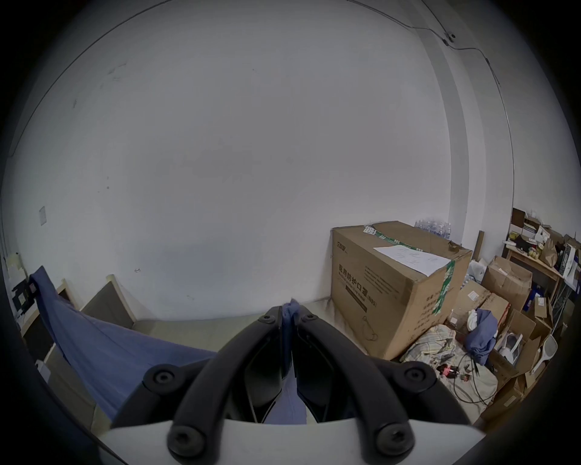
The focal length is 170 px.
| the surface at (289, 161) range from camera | 82.5cm. |
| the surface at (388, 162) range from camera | 93.9cm. |
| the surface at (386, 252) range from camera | 61.7cm. |
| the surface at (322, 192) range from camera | 91.3cm. |
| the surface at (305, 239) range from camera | 97.7cm. |
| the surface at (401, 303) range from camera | 45.4cm. |
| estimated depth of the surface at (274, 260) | 96.6cm. |
